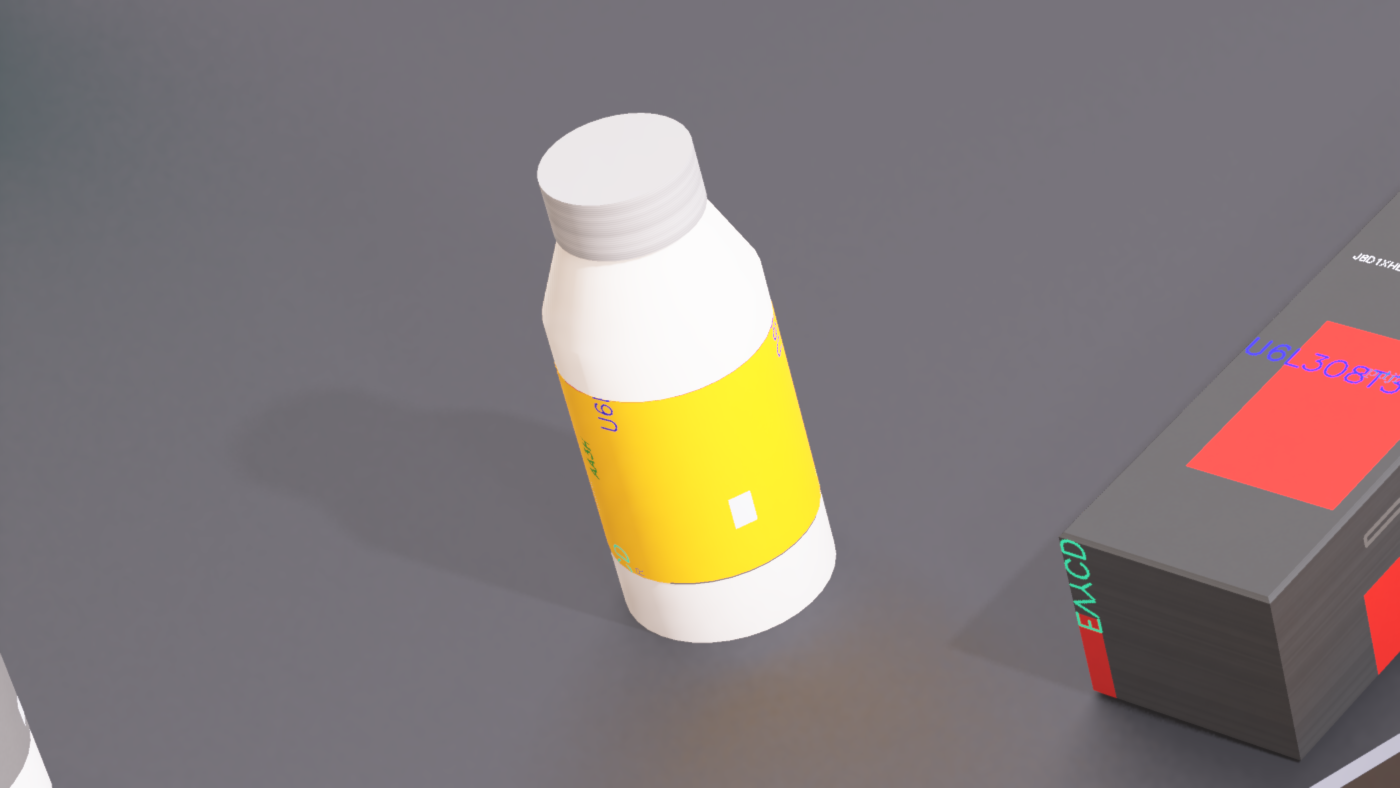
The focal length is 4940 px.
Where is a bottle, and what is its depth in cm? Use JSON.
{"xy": [678, 387], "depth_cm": 93.6}
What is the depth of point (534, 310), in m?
1.08
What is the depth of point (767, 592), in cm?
96.8
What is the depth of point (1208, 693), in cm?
91.2
